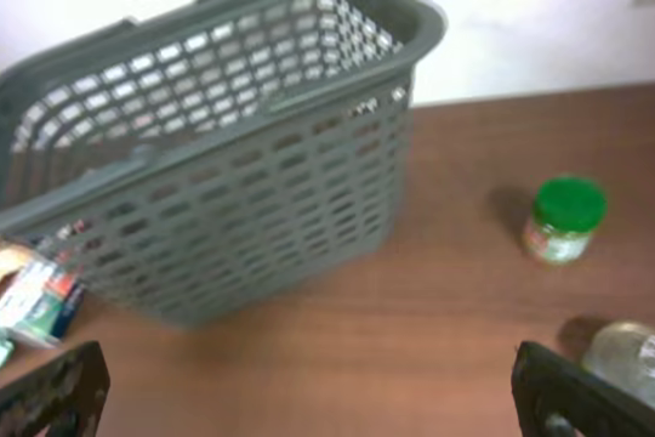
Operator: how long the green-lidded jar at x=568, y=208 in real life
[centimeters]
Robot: Estimated 10.1cm.
